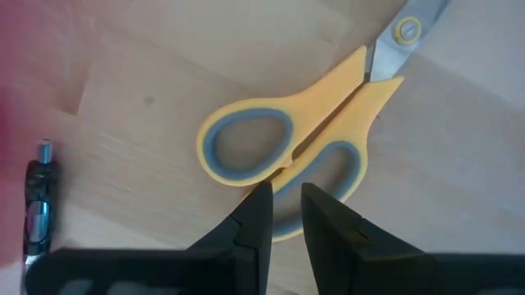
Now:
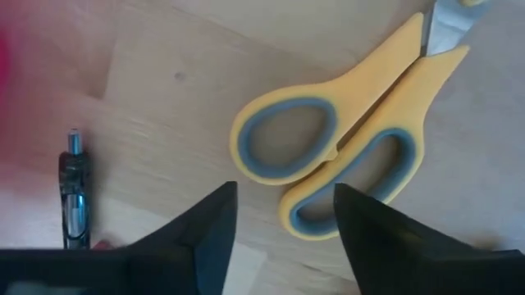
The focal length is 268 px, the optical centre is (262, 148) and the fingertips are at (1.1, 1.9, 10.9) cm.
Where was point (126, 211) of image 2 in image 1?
[88, 218]
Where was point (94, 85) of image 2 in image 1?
[69, 103]
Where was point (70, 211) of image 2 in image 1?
[34, 217]
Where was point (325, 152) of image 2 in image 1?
[281, 159]
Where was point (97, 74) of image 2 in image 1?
[73, 93]
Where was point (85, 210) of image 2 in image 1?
[48, 216]
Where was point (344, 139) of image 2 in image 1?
[298, 149]
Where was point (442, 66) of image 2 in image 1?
[382, 92]
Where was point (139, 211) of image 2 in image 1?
[100, 219]
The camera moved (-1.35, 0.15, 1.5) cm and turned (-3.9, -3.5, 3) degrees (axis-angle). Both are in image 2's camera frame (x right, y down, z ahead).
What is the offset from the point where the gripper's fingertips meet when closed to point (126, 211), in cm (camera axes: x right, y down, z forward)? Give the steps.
Same point in image 1: (88, 218)
Lens distortion: small
With the camera's turn undone = (88, 218) rotated by (3.9, 3.5, -3) degrees = (116, 205)
Disparity in x = 116 - 126 = -10 px
Pixels from centre = 116 - 262 = -146 px
Depth = (focal length * move right - pixels from centre * move ahead) / disparity = (268 * (-1.35) - (-146) * 1.5) / (-10) = (-361.8 - (-219)) / (-10) = -142.8 / (-10) = 14.3 cm
Right of the camera = (x - centre x) * depth / focal length = (126 - 262) * 14.3 / 268 = -7.3 cm
Down from the camera = (y - centre y) * depth / focal length = (211 - 148) * 14.3 / 268 = 3.4 cm
From the fingertips = (right, down, depth) - fingertips = (-7.3, 3.4, 14.3) - (1.1, 1.9, 10.9) = (-8.4, 1.5, 3.4) cm
Between the fingers? no
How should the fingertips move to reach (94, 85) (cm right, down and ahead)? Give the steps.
Same point in image 1: (69, 103)
Lens distortion: small
With the camera's turn undone = (69, 103) rotated by (3.9, 3.5, -3) degrees = (88, 96)
Disparity in y = 96 - 85 = 11 px
Pixels from centre = 96 - 148 = -52 px
Depth = (focal length * move down - pixels from centre * move ahead) / disparity = (268 * 0.15 - (-52) * 1.5) / 11 = (40.2 - (-78)) / 11 = 118.2 / 11 = 10.7 cm
Right of the camera = (x - centre x) * depth / focal length = (94 - 262) * 10.7 / 268 = -6.7 cm
Down from the camera = (y - centre y) * depth / focal length = (85 - 148) * 10.7 / 268 = -2.5 cm
From the fingertips = (right, down, depth) - fingertips = (-6.7, -2.5, 10.7) - (1.1, 1.9, 10.9) = (-7.8, -4.4, -0.2) cm
Between the fingers? no
